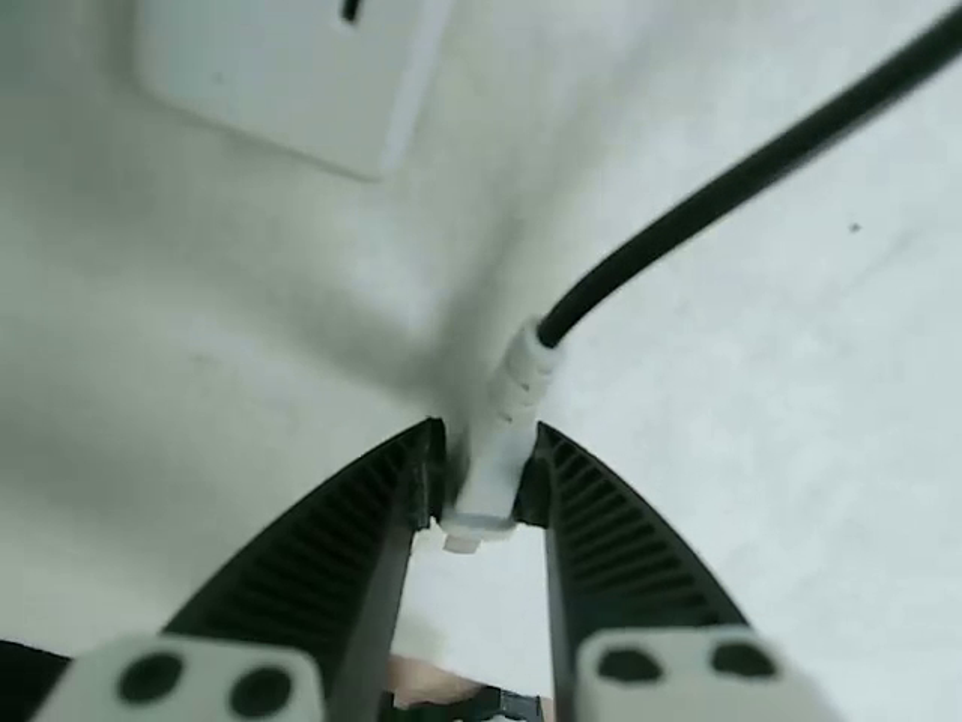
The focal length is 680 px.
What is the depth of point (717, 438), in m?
0.127
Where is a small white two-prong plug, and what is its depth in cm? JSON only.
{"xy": [504, 397], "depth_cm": 10.7}
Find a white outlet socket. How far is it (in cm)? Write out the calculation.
Pixel: (287, 77)
Endpoints: (146, 88), (426, 88)
Size in pixels = 426 − 146 = 280 px
Real size ≈ 2.9 cm
Distance from the camera = focal length × real size / size in pixels = 680 × 2.9 / 280 = 7.0 cm
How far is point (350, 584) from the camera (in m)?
0.089
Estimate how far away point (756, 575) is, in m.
0.152
